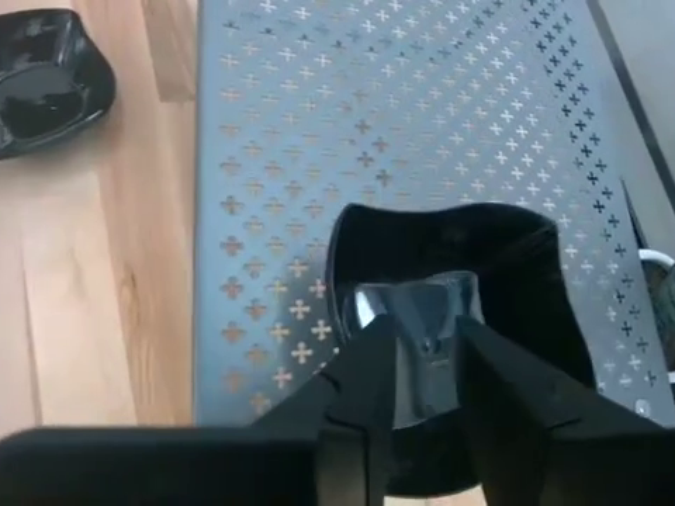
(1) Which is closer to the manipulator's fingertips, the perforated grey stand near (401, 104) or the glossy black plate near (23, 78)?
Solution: Closest is the perforated grey stand.
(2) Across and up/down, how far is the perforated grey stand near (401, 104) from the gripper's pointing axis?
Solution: Shift 0.1 cm to the left and 4.6 cm up.
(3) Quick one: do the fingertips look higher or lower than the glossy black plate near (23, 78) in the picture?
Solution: In the picture, the fingertips appear lower than the glossy black plate near (23, 78).
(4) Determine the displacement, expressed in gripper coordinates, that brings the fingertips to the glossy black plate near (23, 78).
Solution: In the end effector's own frame, reaching the glossy black plate near (23, 78) takes a move of 22.2 cm to the left, 5.9 cm up and 19.1 cm forward.
